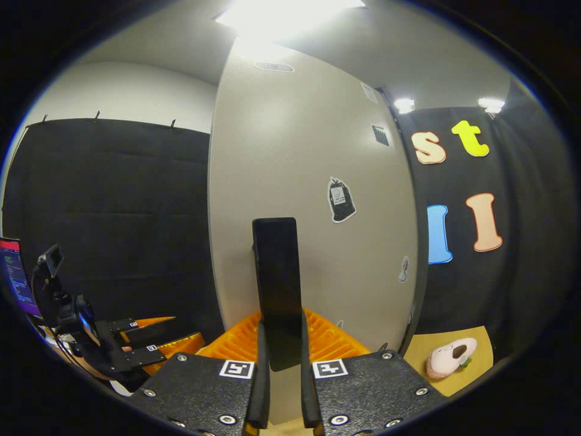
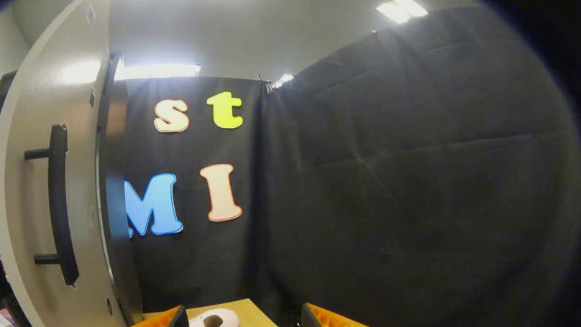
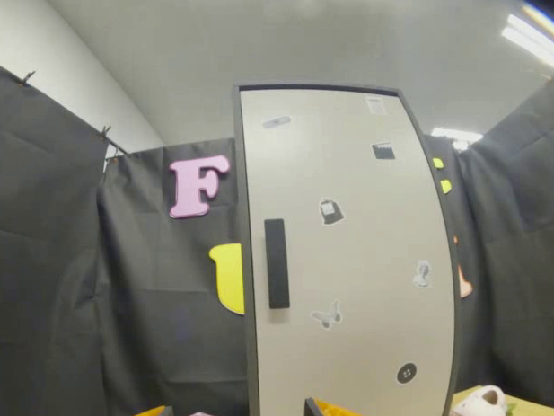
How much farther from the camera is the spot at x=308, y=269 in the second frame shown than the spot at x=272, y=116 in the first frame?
0.62 m

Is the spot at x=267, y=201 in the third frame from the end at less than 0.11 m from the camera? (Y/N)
N

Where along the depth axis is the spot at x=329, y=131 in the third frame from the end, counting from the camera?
0.21 m

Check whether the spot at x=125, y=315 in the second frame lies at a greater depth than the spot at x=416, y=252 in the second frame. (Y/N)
N

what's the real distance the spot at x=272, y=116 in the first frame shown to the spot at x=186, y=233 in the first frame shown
0.69 m

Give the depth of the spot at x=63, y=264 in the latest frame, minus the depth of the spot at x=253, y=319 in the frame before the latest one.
0.24 m

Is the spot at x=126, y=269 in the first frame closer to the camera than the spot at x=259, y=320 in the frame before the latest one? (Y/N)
Y

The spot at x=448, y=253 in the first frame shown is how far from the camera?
0.61 m

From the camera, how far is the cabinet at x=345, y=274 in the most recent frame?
0.46 m

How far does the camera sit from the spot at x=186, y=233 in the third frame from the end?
0.69 m

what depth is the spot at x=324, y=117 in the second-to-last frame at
0.93 m

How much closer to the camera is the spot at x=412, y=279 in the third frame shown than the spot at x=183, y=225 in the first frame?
0.24 m

